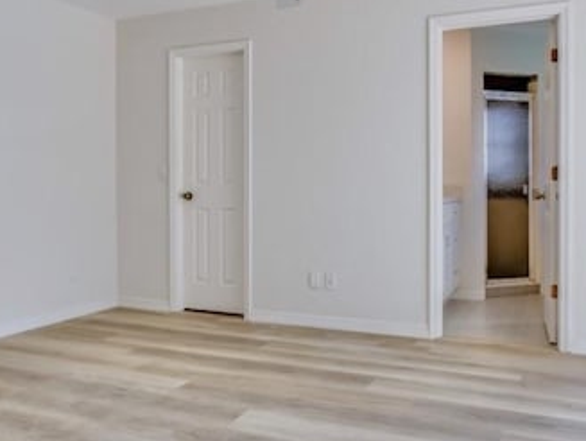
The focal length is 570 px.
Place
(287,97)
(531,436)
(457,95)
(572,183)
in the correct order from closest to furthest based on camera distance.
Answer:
(531,436)
(572,183)
(287,97)
(457,95)

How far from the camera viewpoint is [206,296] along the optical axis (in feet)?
16.1

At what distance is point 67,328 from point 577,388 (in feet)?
11.2

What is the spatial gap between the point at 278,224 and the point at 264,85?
110 centimetres

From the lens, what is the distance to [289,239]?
4.47 m

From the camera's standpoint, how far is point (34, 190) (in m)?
4.33

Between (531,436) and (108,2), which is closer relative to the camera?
(531,436)

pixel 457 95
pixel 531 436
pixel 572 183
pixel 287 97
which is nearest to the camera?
pixel 531 436

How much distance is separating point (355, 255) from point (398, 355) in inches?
33.6

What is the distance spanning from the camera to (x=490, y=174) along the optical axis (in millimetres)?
6216

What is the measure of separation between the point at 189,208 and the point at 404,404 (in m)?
2.71

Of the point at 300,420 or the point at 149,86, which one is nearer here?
the point at 300,420

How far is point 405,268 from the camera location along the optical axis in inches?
163

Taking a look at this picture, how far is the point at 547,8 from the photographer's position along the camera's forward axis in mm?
3656

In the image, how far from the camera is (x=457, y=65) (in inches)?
219

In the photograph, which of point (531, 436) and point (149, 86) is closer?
point (531, 436)

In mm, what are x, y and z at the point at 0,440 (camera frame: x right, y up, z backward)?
(-1245, -929, -2453)

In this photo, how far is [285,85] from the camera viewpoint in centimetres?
439

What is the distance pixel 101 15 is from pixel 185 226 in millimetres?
1973

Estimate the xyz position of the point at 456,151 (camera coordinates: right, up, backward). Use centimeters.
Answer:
(158, 68, -565)

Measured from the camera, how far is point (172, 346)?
12.7ft

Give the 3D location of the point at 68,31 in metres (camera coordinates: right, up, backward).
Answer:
(-1.84, 1.55, -4.55)

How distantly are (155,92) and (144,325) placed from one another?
197 centimetres
